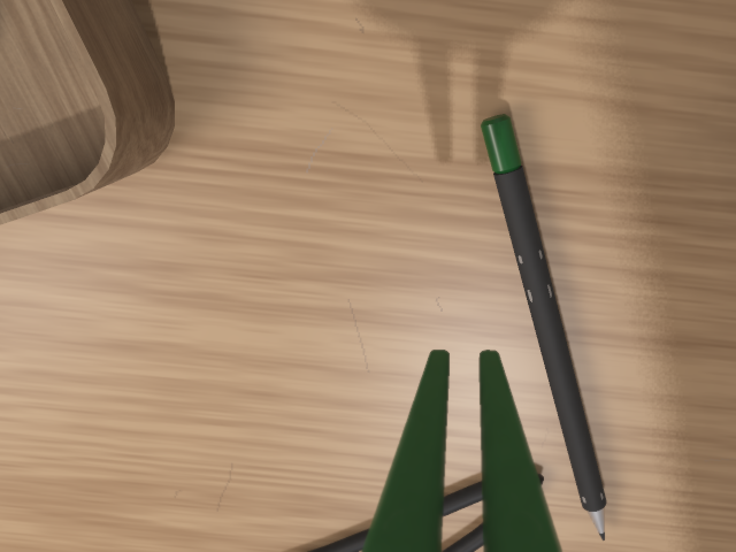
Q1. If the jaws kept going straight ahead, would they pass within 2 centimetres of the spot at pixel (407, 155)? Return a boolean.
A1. false

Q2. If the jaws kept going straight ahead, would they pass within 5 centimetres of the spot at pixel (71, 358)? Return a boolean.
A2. false

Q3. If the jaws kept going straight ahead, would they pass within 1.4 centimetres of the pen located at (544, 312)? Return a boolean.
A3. false

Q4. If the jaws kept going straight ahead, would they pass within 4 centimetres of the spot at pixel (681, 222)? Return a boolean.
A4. false

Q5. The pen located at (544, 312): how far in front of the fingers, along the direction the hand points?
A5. Something like 5.0 centimetres.

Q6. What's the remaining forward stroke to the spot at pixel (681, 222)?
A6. That'd be 5.9 centimetres.

